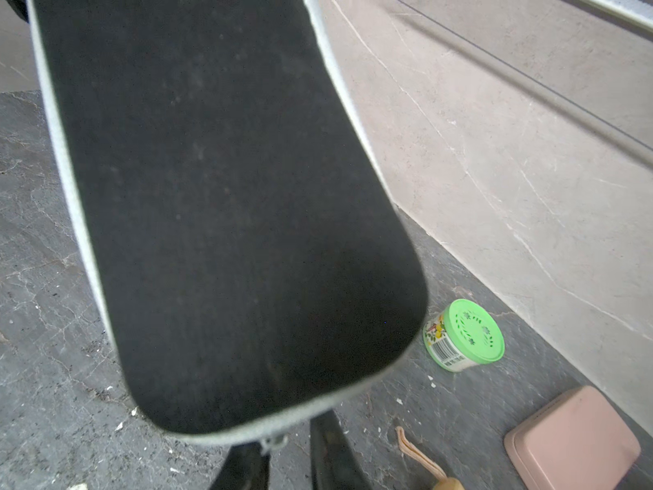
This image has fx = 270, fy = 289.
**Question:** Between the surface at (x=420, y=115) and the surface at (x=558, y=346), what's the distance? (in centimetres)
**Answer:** roughly 37.9 cm

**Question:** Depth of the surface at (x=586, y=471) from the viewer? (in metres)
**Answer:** roughly 0.304 m

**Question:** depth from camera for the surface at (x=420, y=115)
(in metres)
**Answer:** roughly 0.455 m

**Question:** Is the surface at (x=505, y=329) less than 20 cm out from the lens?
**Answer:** no

